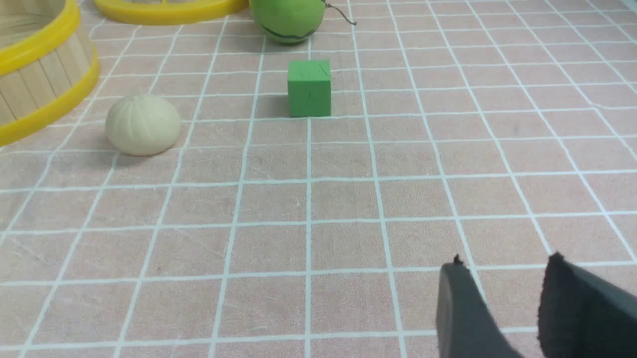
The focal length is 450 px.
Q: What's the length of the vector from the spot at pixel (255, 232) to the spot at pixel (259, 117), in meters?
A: 0.130m
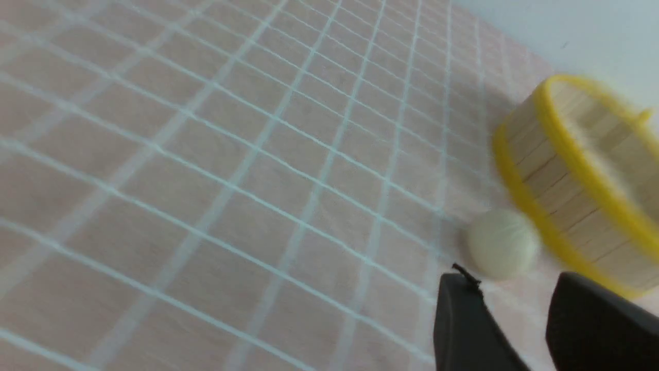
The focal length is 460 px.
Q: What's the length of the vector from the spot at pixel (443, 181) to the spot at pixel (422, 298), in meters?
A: 0.132m
